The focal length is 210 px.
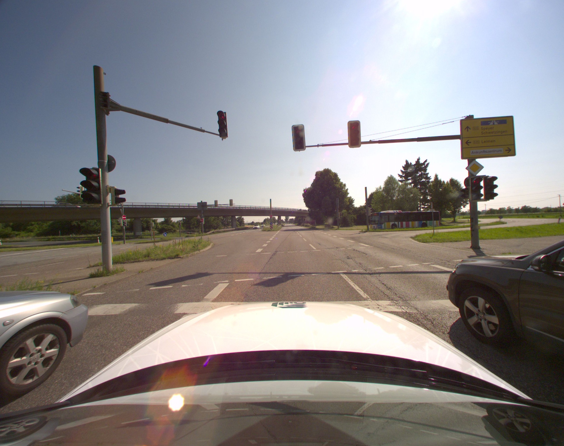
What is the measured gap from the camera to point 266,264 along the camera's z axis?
7730 mm

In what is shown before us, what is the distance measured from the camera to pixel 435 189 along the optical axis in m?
52.5

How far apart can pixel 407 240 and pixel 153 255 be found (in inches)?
653

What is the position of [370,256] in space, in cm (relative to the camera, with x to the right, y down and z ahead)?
(367, 148, 910)

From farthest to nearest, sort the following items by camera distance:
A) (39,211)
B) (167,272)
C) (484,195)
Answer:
(39,211)
(484,195)
(167,272)

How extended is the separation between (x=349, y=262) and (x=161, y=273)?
6.47 metres

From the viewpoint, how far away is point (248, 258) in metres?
9.36

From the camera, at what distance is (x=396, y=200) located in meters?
46.8

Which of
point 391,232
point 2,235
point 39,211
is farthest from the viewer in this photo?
point 2,235

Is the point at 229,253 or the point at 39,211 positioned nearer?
the point at 229,253

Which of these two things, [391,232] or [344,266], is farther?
[391,232]

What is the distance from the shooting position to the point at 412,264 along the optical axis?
23.6 feet

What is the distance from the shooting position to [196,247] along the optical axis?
12245 mm

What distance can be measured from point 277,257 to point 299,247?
3.94 metres

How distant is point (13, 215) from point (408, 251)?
58.3 meters

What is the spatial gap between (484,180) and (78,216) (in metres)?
59.5

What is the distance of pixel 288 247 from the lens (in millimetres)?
13045

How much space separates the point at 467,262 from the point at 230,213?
229ft

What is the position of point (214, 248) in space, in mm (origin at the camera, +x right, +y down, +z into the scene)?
(-4619, 1702, 13608)

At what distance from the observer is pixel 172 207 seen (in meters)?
51.6

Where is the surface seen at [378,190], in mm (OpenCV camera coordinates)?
(21253, -7035, 48195)

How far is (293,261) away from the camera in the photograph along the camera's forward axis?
27.8ft

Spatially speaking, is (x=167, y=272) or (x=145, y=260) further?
(x=145, y=260)
